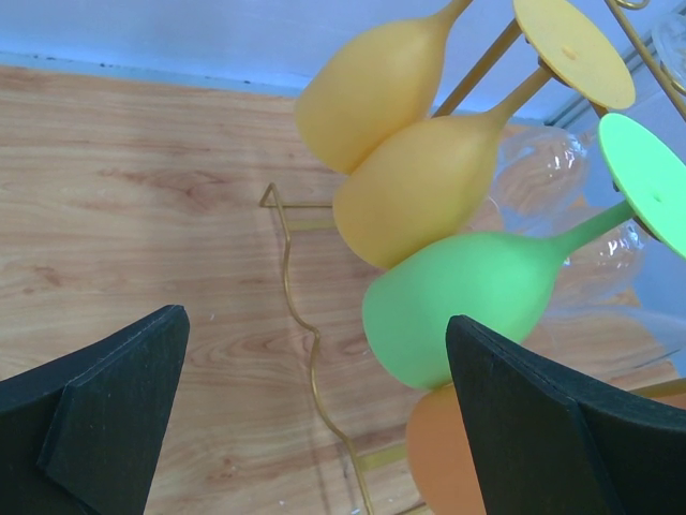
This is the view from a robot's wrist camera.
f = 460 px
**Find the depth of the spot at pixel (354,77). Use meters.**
0.294 meters from the camera.

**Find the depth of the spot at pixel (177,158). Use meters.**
0.494 meters from the camera.

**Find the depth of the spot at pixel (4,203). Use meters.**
0.392 meters from the camera.

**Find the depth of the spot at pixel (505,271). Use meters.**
0.238 meters from the camera.

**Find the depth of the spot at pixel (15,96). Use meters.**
0.441 meters from the camera.

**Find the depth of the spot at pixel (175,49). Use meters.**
0.540 meters from the camera.

